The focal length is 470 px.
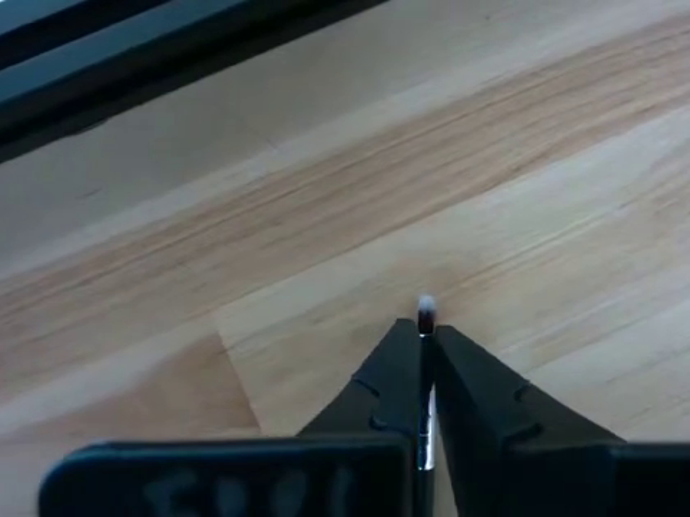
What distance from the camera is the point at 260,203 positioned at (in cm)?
10.4

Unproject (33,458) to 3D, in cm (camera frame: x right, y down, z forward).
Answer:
(-6.7, 4.4, 10.7)

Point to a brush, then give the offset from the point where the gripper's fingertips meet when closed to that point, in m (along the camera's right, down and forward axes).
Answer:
[426,308], offset (-0.003, -0.009, -0.007)

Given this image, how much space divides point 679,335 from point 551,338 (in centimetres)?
2.9

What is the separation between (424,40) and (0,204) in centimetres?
10.0

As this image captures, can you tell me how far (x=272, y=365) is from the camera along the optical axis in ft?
0.340

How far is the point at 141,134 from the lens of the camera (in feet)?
0.348

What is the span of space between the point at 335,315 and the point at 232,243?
28 millimetres

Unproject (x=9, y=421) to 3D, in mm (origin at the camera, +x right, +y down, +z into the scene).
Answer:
(-73, 36, 108)

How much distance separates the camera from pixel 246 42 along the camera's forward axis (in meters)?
0.105

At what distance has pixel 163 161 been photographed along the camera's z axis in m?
0.106

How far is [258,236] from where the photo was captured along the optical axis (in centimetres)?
10.4

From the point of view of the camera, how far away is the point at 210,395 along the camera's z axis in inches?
4.11

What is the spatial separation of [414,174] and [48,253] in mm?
82

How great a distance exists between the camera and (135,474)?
0.037 meters
